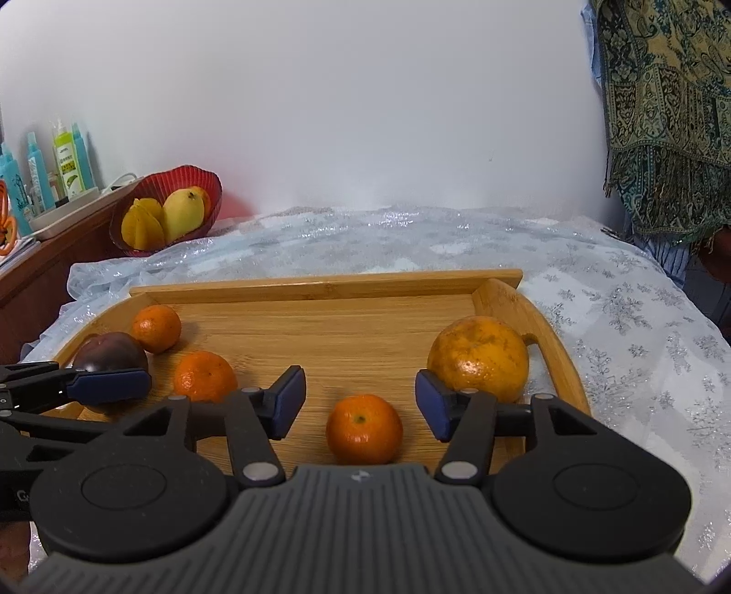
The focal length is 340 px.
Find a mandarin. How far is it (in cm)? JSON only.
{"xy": [364, 430], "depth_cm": 14.0}
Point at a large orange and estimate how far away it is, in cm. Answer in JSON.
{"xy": [480, 357], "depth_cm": 14.5}
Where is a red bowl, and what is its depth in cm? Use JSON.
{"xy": [178, 181], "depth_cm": 55.0}
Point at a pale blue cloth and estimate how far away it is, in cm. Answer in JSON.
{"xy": [617, 320], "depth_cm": 22.4}
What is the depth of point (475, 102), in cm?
47.7
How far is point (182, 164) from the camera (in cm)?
59.8
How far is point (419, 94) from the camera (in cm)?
48.5
